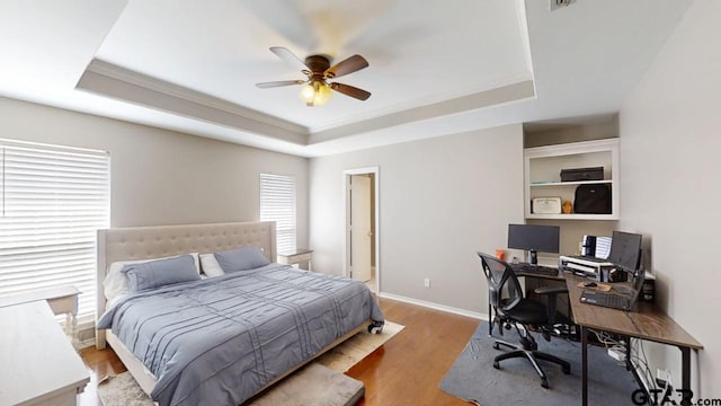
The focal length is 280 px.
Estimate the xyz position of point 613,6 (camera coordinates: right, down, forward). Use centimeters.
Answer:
(130, -101, 145)

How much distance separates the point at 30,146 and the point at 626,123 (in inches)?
221

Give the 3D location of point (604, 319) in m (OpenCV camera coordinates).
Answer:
(1.48, 0.71, 1.72)

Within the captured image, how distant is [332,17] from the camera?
1.87 metres

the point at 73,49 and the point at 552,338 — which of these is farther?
the point at 552,338

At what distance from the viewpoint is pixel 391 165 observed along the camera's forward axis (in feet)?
14.5

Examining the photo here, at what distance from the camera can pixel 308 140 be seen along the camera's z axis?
4.52 meters

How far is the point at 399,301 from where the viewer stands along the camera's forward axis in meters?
4.30

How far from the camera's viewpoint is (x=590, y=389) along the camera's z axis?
2.21 m

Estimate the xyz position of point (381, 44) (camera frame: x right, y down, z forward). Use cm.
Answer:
(16, -123, 219)

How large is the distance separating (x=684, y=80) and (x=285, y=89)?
303 cm

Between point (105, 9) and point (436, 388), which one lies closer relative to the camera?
point (105, 9)

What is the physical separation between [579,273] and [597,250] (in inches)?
17.0

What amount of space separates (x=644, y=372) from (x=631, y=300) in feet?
3.06

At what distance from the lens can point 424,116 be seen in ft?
11.0

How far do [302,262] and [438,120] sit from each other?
10.6ft

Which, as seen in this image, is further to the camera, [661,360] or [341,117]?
[341,117]

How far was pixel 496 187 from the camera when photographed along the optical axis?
11.6 feet

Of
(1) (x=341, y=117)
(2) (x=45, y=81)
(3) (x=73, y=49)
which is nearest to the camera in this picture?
(3) (x=73, y=49)

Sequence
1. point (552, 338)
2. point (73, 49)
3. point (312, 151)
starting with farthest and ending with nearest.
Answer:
point (312, 151) → point (552, 338) → point (73, 49)

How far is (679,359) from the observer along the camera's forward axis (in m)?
1.72

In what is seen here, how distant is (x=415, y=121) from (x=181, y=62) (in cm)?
242

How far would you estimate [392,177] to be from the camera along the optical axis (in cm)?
442
